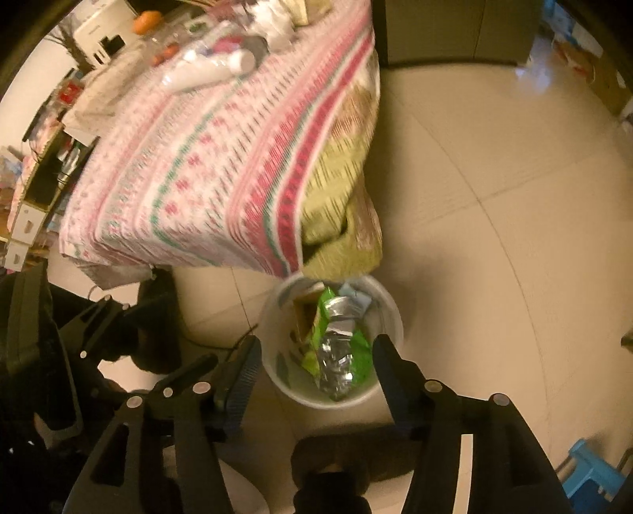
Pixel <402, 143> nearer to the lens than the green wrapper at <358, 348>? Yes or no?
No
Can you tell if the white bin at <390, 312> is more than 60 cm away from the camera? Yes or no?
No
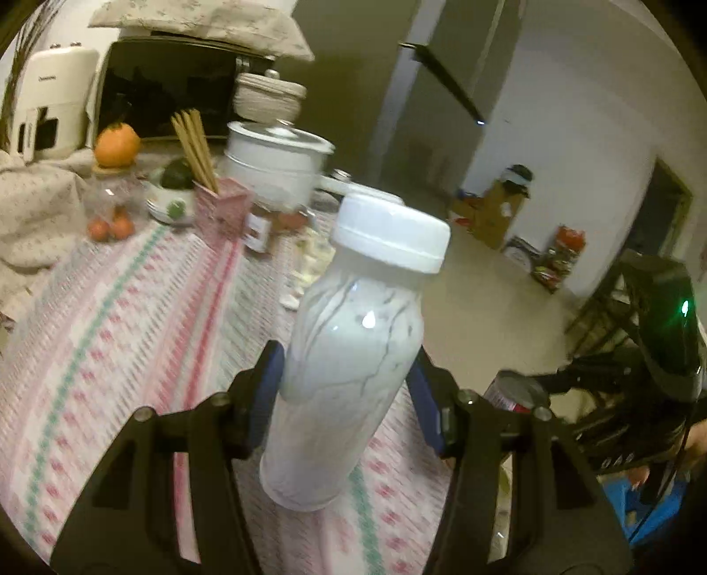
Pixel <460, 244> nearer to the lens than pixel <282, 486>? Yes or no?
No
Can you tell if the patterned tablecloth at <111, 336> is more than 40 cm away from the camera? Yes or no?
No
